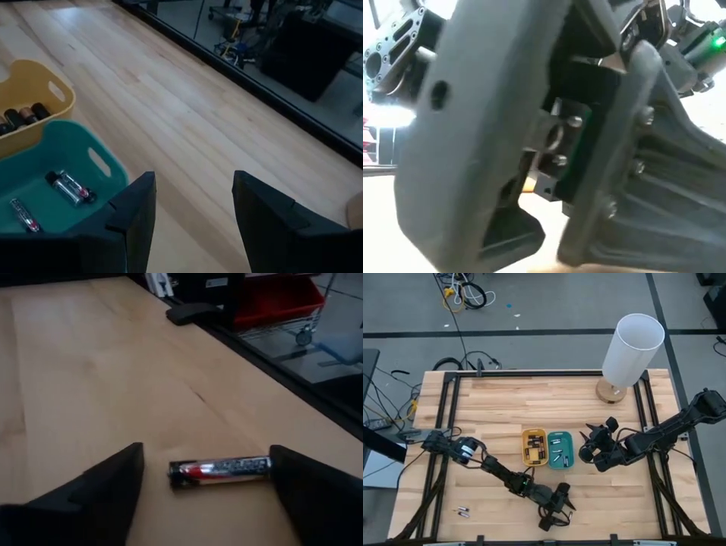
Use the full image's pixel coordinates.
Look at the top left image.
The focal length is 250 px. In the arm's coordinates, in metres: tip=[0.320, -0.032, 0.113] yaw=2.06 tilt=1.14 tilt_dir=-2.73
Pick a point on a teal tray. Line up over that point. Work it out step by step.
Teal tray: pixel (86, 151)
Where the gripper would land: (152, 271)
Gap right in the picture ≈ -0.067 m
Gap up in the picture ≈ 0.082 m
Picture right, in the arm's axes = (cos(yaw), sin(yaw)) = (cos(2.06), sin(2.06)) = (-0.470, 0.883)
Picture up, in the arm's axes = (-sin(yaw), cos(yaw)) = (-0.883, -0.470)
Move = gap right × picture right + gap up × picture up = -0.067 × (-0.470, 0.883) + 0.082 × (-0.883, -0.470) = (-0.041, -0.098) m
Goal = tip + move = (0.320, -0.032) + (-0.041, -0.098) = (0.279, -0.130) m
Distance to move = √((-0.041)² + (-0.098)²) = 0.106 m
Lined up before the move (within 0.02 m)? 0.106 ≥ 0.02, so no
